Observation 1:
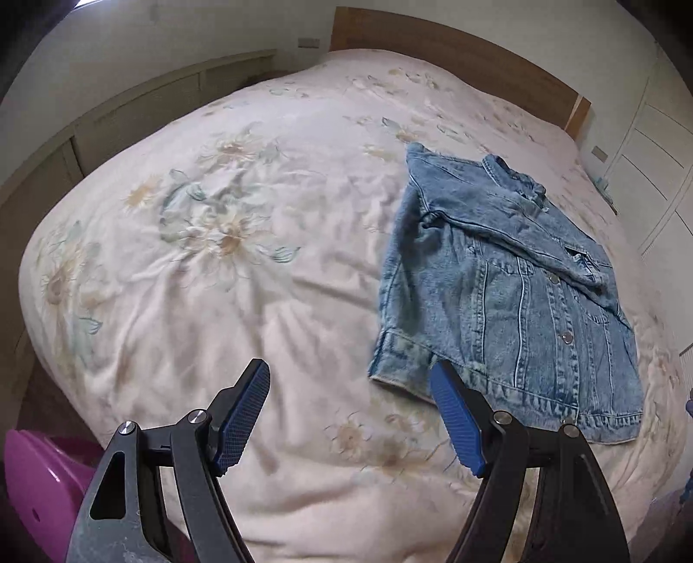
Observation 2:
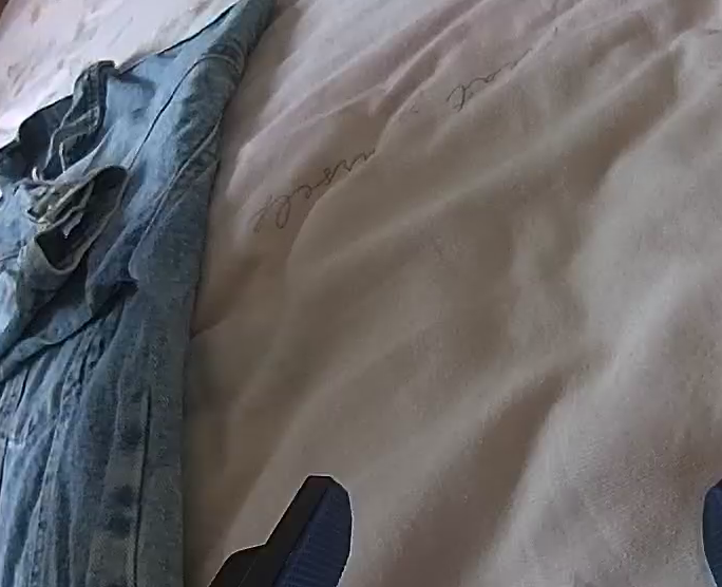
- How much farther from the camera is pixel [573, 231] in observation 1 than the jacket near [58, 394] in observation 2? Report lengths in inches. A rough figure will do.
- 6in
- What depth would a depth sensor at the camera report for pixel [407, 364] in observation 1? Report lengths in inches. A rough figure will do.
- 8in
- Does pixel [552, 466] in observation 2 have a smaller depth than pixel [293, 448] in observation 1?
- yes
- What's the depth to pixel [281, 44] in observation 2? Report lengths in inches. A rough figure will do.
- 14in
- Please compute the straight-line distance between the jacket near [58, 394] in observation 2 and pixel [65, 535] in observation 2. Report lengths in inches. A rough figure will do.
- 3in
